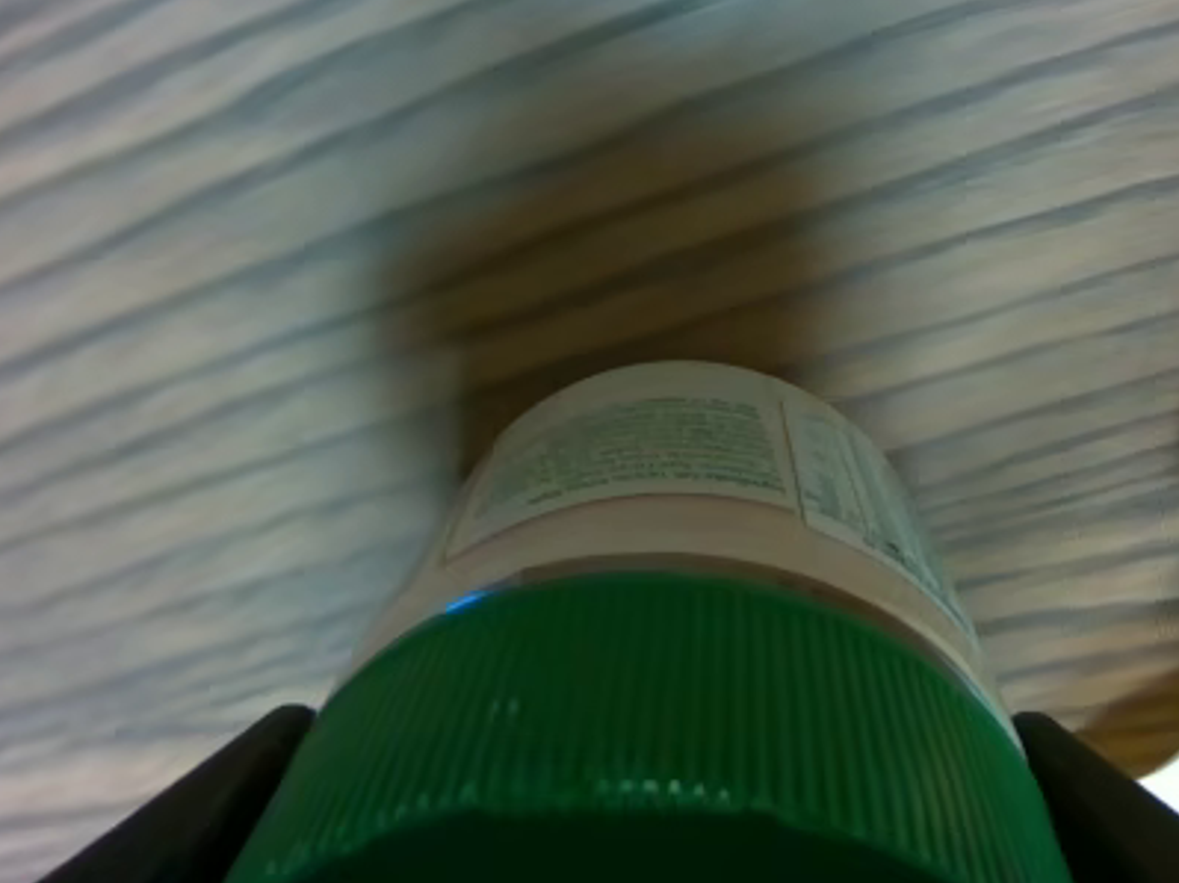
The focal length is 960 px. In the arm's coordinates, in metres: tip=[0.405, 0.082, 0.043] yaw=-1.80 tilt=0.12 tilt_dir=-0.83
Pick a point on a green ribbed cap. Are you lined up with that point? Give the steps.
Green ribbed cap: at (645, 754)
Spot straight below the gripper: (653, 541)
Gap right in the picture: about -0.003 m
Gap up in the picture: about 0.024 m (measured parallel to the ground, though from here the point appears below the landing spot)
Picture right, in the arm's axes = (cos(yaw), sin(yaw)) = (cos(-1.80), sin(-1.80)) = (-0.227, -0.974)
Picture up, in the arm's axes = (-sin(yaw), cos(yaw)) = (0.974, -0.227)
Move = gap right * picture right + gap up * picture up = -0.003 * (-0.227, -0.974) + 0.024 * (0.974, -0.227) = (0.024, -0.003) m
Target = tip + move = (0.405, 0.082) + (0.024, -0.003) = (0.429, 0.079) m
Length of the move = sqrt(0.024^2 + (-0.003)^2) = 0.024 m
Lined up (within 0.02 m)? 0.024 >= 0.02, so no
